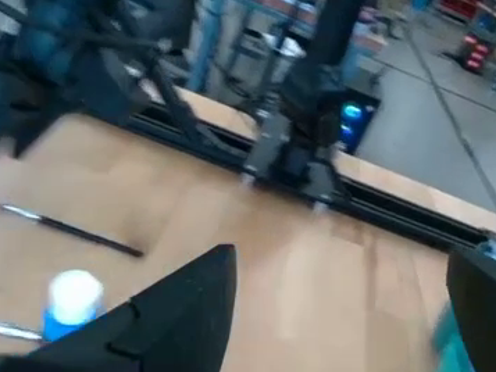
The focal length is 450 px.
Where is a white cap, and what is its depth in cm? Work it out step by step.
Position in the image: (74, 289)
Edge pixels: (49, 297), (102, 297)
Apparent size = 102 - 49 = 53 px
Actual size ≈ 3.0 cm
Distance from the camera = focal length · actual size / apparent size = 450 · 3.0 / 53 = 25.5 cm
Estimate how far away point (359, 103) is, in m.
2.329
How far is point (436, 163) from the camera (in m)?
3.238
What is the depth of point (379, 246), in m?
0.614
